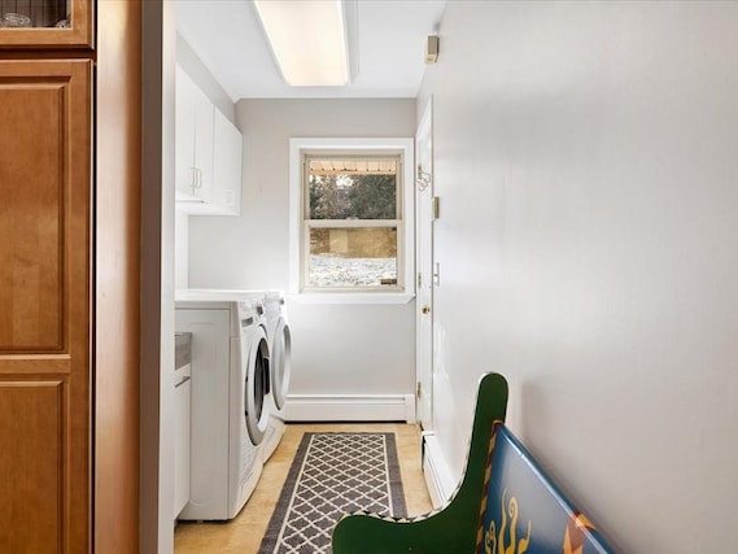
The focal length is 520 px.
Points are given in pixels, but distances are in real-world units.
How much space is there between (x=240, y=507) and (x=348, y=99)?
9.24 ft

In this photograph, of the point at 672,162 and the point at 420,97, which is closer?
the point at 672,162

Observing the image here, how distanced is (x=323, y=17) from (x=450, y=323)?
155cm

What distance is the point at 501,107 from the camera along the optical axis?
1.39 meters

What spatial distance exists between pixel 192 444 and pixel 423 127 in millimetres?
2292

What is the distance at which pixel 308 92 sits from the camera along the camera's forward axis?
3.71m

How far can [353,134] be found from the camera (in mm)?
3857

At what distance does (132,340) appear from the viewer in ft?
4.83

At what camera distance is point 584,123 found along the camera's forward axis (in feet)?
2.73

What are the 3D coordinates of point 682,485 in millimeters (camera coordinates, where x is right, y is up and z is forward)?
(334, -222, 556)

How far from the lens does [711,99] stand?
0.51 meters

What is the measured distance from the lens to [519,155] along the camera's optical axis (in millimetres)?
1217

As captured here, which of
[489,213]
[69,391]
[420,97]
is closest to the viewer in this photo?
[69,391]

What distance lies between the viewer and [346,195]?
399 centimetres

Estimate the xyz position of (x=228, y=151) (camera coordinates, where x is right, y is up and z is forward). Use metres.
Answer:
(-0.93, 0.83, 3.45)

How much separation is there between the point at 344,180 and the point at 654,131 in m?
3.46

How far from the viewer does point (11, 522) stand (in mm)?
1263

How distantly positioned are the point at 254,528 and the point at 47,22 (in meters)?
2.04

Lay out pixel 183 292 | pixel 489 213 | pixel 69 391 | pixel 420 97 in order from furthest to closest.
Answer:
1. pixel 420 97
2. pixel 183 292
3. pixel 489 213
4. pixel 69 391

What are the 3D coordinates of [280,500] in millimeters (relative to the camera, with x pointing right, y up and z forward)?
(-437, -1105, 2584)

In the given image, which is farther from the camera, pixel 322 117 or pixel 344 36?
pixel 322 117

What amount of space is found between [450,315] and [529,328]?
3.87 feet
